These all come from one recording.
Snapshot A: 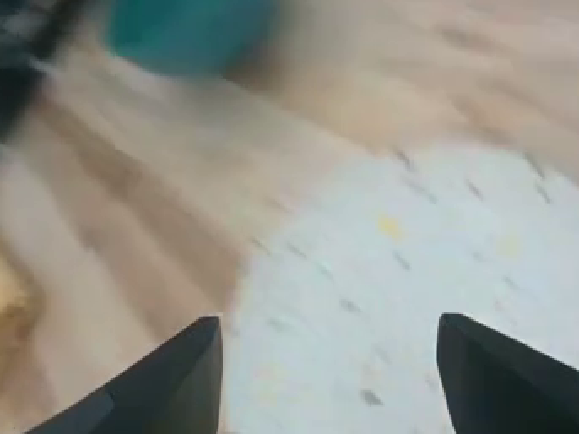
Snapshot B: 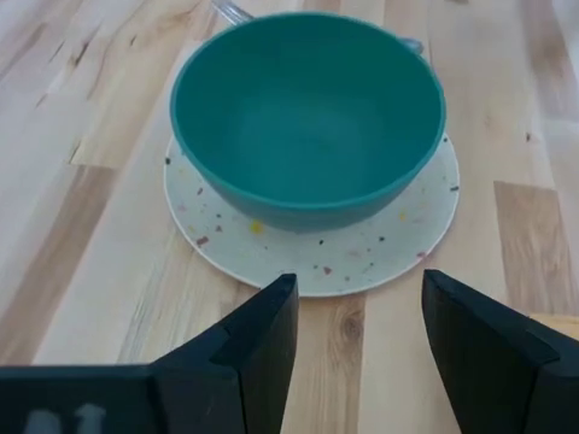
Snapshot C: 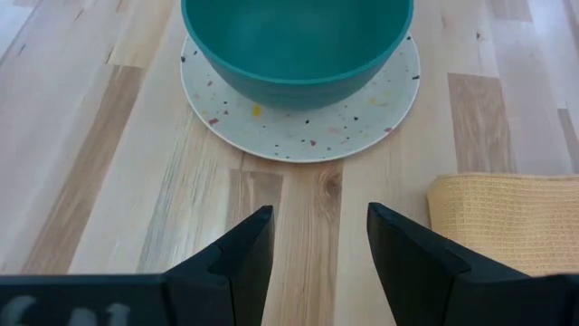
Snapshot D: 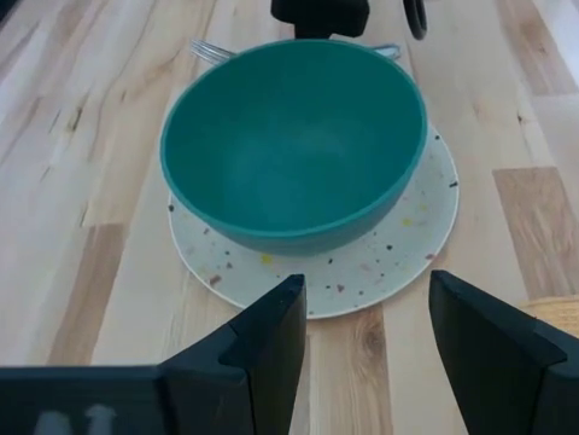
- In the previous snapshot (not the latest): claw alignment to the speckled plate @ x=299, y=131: 5 mm left; 2 mm up
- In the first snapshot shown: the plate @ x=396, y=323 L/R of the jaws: right
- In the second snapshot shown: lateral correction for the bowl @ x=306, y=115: left
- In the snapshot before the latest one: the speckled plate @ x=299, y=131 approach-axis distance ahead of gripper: 128 mm
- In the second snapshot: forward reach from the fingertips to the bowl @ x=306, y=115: 194 mm
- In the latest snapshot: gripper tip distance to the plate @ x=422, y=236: 151 mm
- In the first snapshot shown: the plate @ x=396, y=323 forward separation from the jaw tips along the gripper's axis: 140 mm
